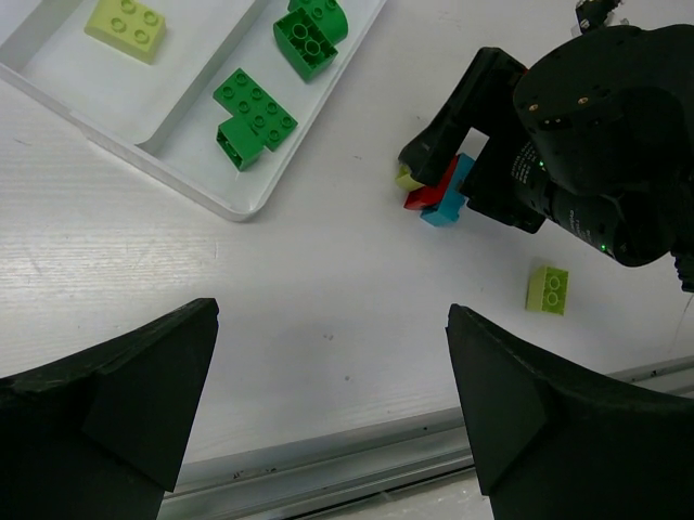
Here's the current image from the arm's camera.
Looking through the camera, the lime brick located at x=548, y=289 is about 43 cm away.
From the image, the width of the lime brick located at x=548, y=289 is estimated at 4 cm.
